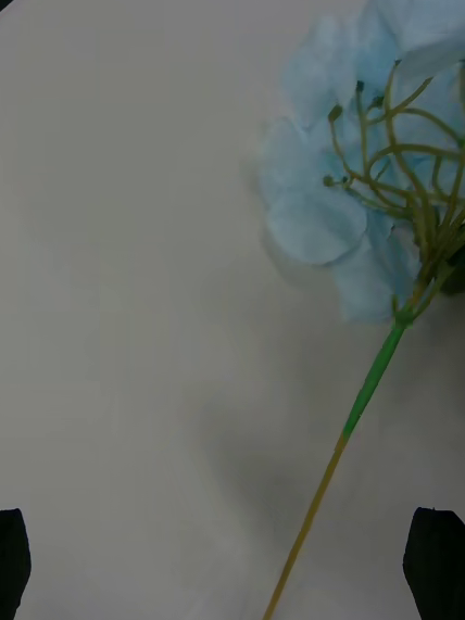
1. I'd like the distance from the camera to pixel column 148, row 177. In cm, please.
21 cm from the camera.
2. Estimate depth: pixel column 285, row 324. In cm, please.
Roughly 20 cm from the viewpoint.
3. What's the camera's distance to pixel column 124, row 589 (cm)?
19 cm from the camera.
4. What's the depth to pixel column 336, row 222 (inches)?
8 in, roughly.
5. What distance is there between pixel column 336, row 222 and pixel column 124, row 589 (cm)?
Close to 19 cm.
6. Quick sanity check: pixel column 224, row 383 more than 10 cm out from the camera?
Yes
